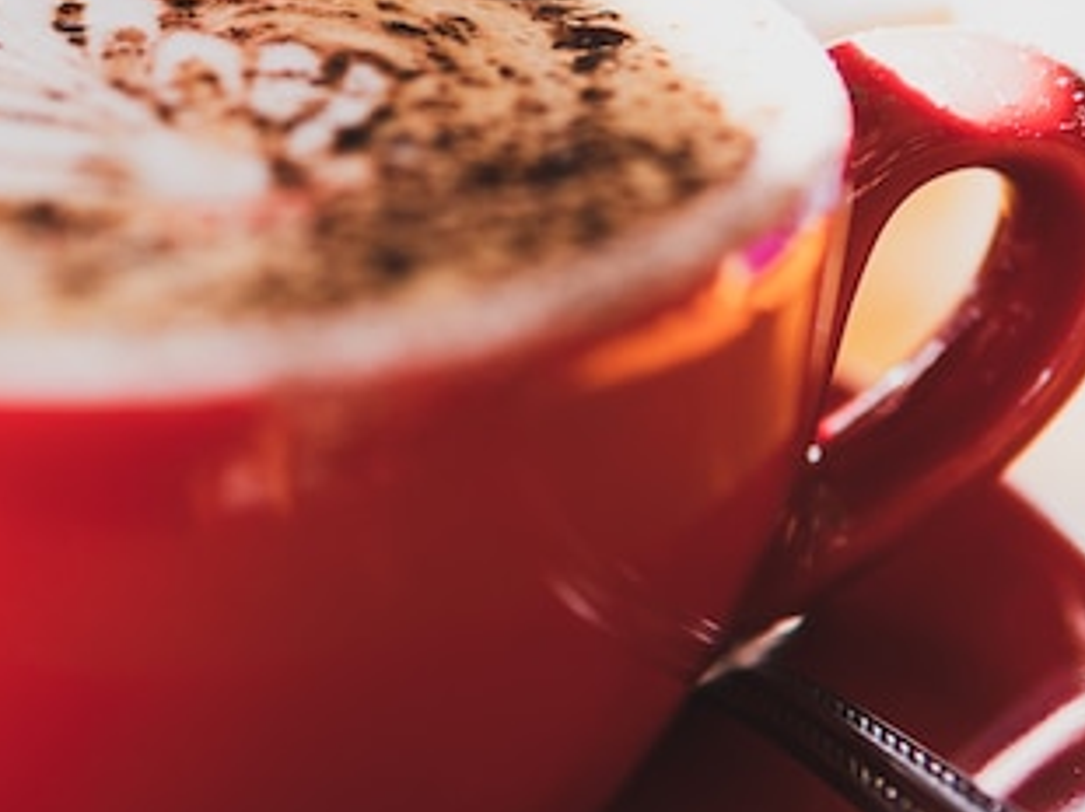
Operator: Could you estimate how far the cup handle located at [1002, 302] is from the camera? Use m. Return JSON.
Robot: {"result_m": 0.234}
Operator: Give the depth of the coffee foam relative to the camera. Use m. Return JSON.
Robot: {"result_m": 0.212}
